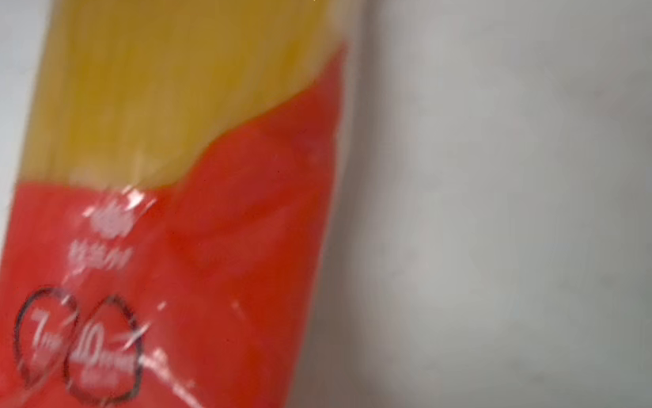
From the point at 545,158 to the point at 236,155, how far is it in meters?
0.066

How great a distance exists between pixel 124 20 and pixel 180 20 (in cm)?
1.3

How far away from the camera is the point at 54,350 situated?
0.096 m

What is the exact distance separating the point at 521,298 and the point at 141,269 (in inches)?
3.13

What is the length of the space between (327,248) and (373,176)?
0.019 m

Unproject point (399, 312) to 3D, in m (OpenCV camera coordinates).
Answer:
(0.015, 0.023, 0.125)

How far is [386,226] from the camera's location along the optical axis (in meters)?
0.127

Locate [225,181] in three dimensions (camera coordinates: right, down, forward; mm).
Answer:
(-20, -4, 102)

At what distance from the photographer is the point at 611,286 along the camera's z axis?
0.121 metres

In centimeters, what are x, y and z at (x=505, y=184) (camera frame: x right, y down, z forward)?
(3.7, -0.3, 12.6)

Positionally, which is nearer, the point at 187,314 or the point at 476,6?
the point at 187,314

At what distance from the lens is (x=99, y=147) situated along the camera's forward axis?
105 millimetres

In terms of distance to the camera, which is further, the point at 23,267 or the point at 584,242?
the point at 584,242

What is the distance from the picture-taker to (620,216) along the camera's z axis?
0.402ft

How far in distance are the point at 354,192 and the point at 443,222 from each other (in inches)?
0.80

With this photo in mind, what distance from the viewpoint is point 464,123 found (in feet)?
0.420

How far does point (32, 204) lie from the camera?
105 mm

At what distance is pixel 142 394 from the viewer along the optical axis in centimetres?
9.3

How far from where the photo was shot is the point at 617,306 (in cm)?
12.1

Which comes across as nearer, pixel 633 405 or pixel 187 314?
pixel 187 314
